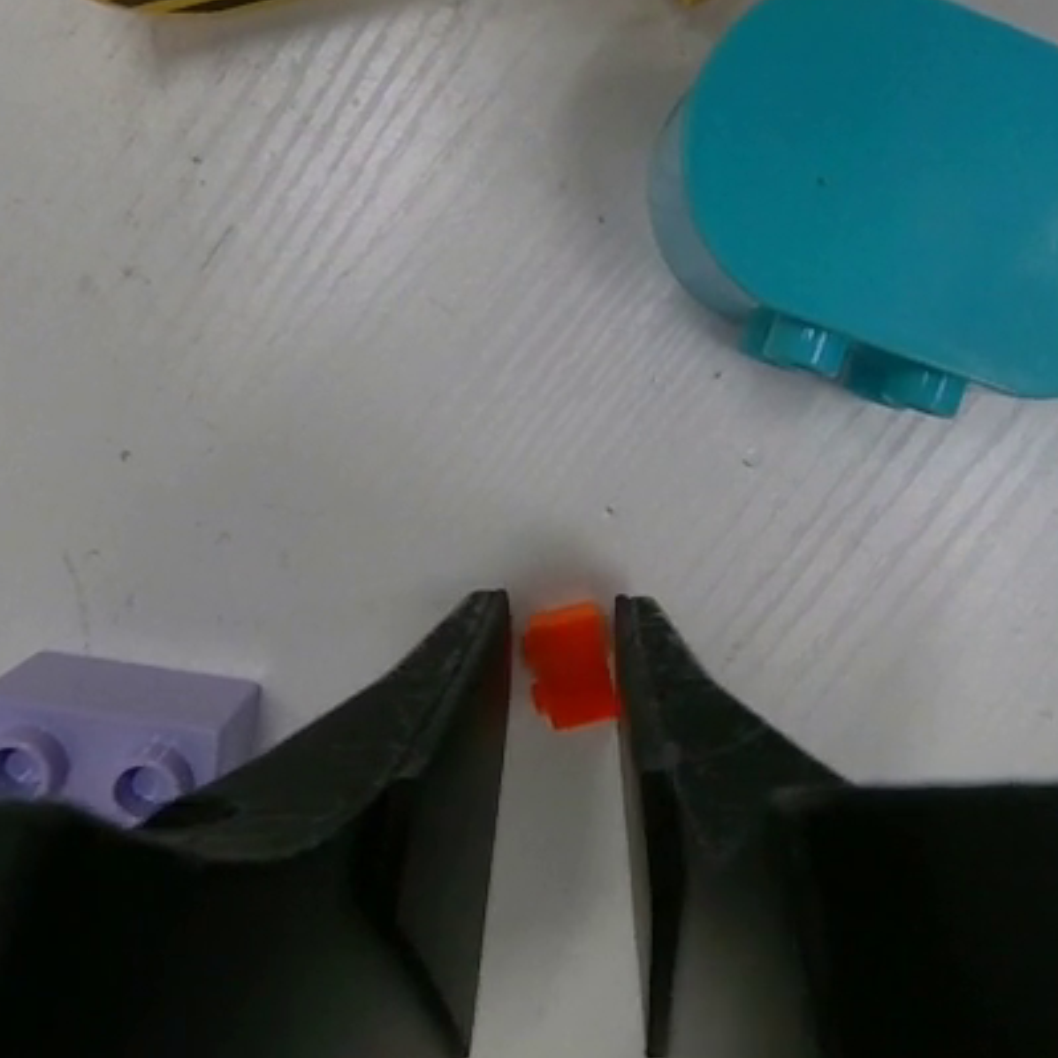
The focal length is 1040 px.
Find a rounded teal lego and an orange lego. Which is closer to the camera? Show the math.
Rounded teal lego: pixel (934, 202), depth ~ 11.5 cm
Orange lego: pixel (574, 693), depth ~ 14.5 cm
Depths: 11.5 < 14.5
Closer to the camera: rounded teal lego
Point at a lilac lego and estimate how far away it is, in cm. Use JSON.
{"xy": [115, 738], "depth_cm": 13.1}
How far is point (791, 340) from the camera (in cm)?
12.2
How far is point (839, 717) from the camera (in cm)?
15.7
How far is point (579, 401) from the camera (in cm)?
14.7
